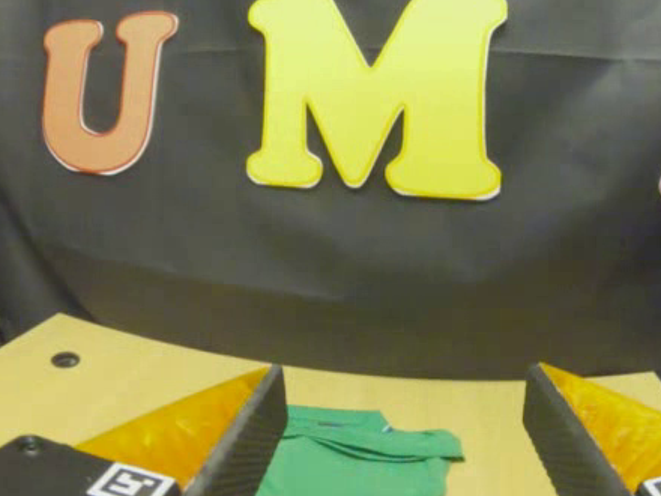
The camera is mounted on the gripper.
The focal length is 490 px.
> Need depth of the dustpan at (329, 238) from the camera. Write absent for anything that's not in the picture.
absent
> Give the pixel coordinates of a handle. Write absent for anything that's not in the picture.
absent
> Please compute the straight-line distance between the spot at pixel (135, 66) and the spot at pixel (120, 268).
Approximately 372 mm.
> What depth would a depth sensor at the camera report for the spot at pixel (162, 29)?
Approximately 645 mm.
